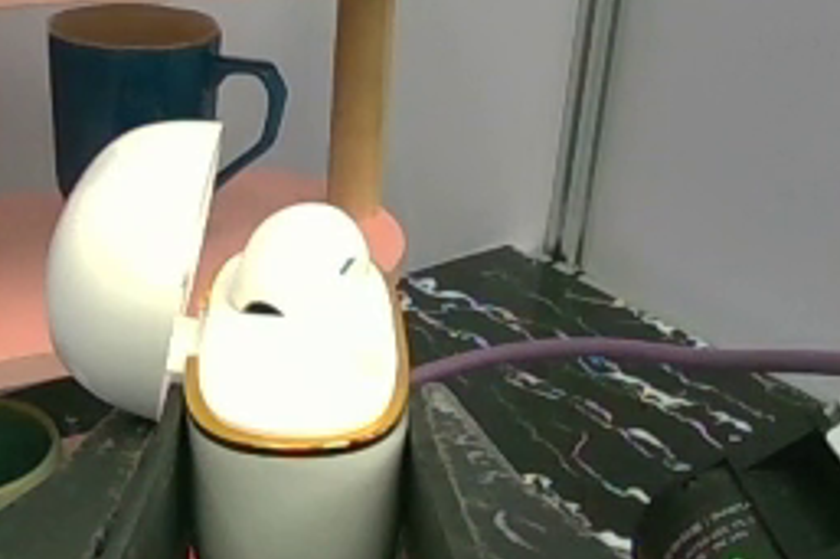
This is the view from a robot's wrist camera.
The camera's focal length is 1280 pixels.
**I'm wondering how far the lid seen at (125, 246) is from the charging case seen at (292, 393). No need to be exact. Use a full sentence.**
The actual distance between the charging case seen at (292, 393) and the lid seen at (125, 246) is close to 2 centimetres.

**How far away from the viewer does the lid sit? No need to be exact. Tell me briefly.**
The lid appears at a camera distance of 12 centimetres.

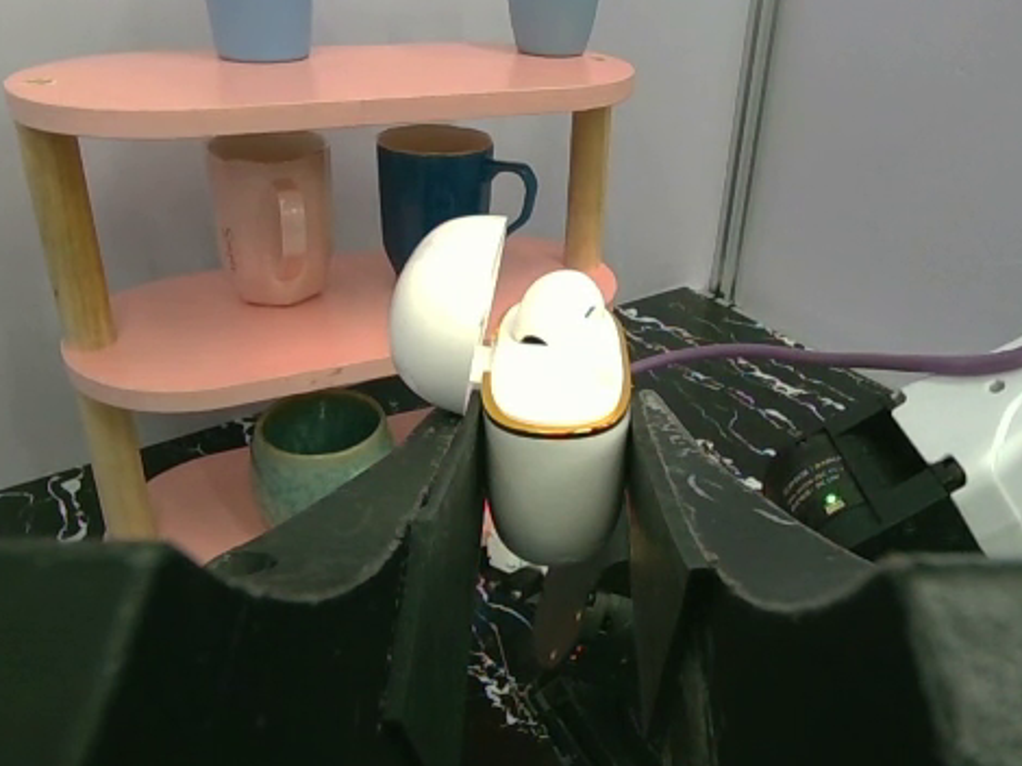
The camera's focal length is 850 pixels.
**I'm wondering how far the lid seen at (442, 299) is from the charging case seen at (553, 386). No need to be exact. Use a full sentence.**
The actual distance between the charging case seen at (553, 386) and the lid seen at (442, 299) is close to 2 centimetres.

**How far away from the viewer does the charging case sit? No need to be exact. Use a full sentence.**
The charging case appears at a camera distance of 12 centimetres.

